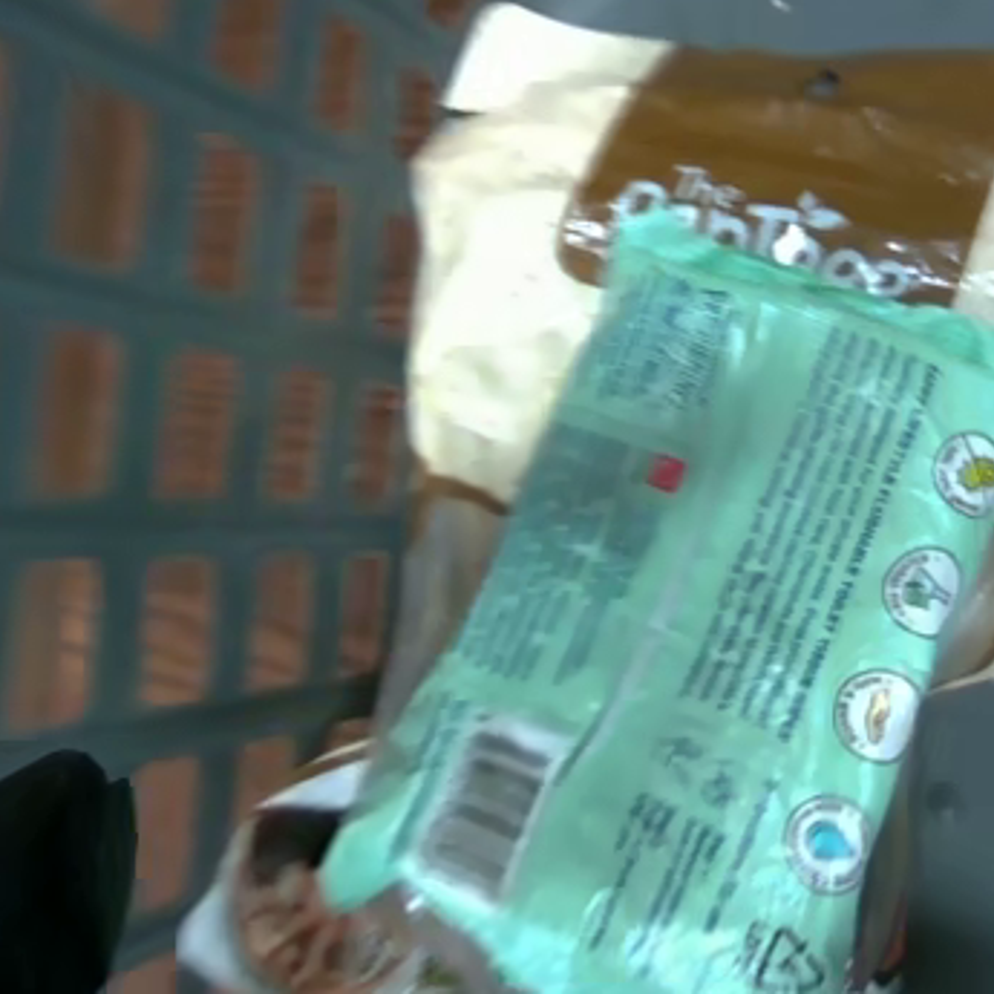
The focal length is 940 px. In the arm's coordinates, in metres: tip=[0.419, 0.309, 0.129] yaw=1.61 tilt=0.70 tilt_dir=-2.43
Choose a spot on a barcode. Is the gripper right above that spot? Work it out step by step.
Barcode: at (508, 750)
Spot straight below the gripper: (695, 727)
Gap right in the picture ≈ -0.028 m
Gap up in the picture ≈ -0.005 m
Picture right, in the arm's axes = (cos(yaw), sin(yaw)) = (cos(1.61), sin(1.61)) = (-0.039, 0.999)
Picture up, in the arm's axes = (-sin(yaw), cos(yaw)) = (-0.999, -0.039)
Move = gap right * picture right + gap up * picture up = -0.028 * (-0.039, 0.999) + (-0.005) * (-0.999, -0.039) = (0.006, -0.028) m
New position = tip + move = (0.419, 0.309) + (0.006, -0.028) = (0.425, 0.281) m
Length of the move = sqrt(0.006^2 + (-0.028)^2) = 0.029 m
Lined up (within 0.02 m)? 0.029 >= 0.02, so no
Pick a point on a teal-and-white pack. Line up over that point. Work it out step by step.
Teal-and-white pack: at (623, 802)
Spot straight below the gripper: (695, 727)
Gap right in the picture ≈ -0.009 m
Gap up in the picture ≈ -0.012 m
Picture right, in the arm's axes = (cos(yaw), sin(yaw)) = (cos(1.61), sin(1.61)) = (-0.039, 0.999)
Picture up, in the arm's axes = (-sin(yaw), cos(yaw)) = (-0.999, -0.039)
Move = gap right * picture right + gap up * picture up = -0.009 * (-0.039, 0.999) + (-0.012) * (-0.999, -0.039) = (0.012, -0.009) m
New position = tip + move = (0.419, 0.309) + (0.012, -0.009) = (0.431, 0.300) m
Length of the move = sqrt(0.012^2 + (-0.009)^2) = 0.015 m
Lined up already (within 0.02 m)? 0.015 < 0.02, so yes
